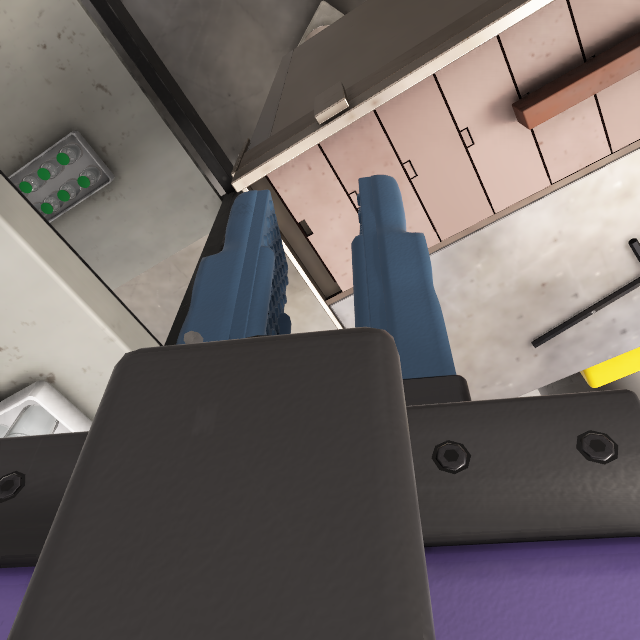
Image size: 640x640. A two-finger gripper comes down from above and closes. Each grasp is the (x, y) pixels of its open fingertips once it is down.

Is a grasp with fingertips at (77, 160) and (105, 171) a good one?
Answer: No

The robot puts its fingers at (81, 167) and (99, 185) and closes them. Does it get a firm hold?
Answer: Yes

